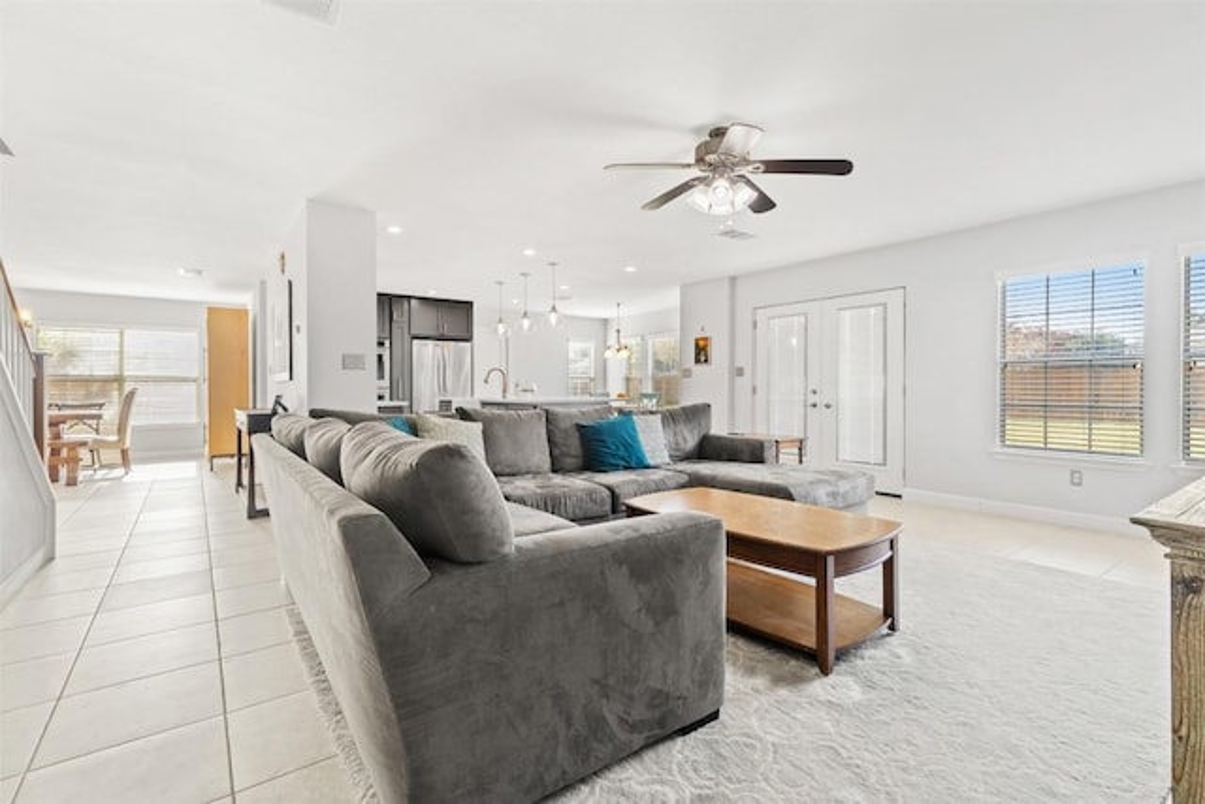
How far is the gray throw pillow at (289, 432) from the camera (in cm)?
261.9
